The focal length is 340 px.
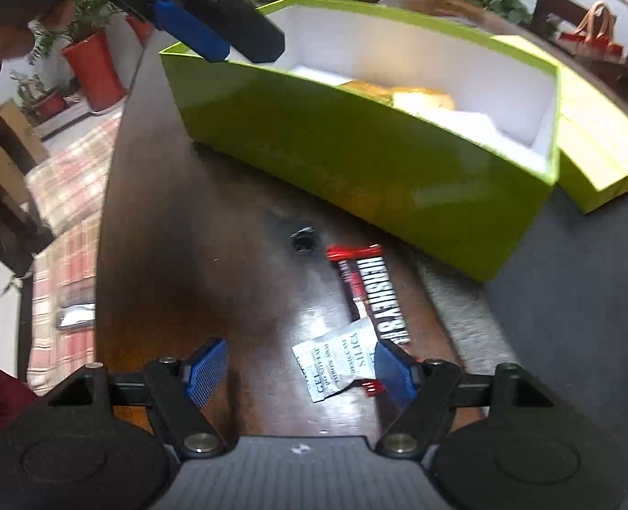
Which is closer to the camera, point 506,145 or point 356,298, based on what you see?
point 356,298

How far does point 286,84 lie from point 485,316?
182 mm

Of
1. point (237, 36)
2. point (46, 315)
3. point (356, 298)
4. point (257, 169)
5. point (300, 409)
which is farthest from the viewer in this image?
point (46, 315)

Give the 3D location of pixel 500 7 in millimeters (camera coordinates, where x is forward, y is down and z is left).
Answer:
(1129, -1221, -933)

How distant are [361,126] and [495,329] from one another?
0.143m

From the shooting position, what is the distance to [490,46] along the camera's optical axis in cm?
22.2

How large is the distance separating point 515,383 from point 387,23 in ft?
1.058

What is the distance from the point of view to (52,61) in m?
1.472

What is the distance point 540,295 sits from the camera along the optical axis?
193 millimetres

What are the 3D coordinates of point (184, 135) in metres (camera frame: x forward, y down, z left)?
(0.306, -0.121, 0.129)

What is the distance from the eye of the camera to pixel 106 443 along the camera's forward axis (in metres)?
0.047

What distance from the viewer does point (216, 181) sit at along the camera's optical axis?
0.263m

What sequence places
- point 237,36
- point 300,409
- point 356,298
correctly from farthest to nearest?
point 356,298 → point 300,409 → point 237,36

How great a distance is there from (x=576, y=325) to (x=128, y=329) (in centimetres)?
30.5

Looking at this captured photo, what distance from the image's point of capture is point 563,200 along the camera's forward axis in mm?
241

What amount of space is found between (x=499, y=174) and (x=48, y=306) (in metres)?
0.755

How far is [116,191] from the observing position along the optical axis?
10.69 inches

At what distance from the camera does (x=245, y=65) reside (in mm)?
182

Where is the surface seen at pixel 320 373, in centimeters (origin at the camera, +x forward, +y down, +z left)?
(16.9, 6.2, -0.4)

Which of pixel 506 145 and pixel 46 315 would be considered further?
pixel 46 315

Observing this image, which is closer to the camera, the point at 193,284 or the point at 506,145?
the point at 193,284

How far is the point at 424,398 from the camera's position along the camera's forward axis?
74 millimetres

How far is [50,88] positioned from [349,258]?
262.9cm
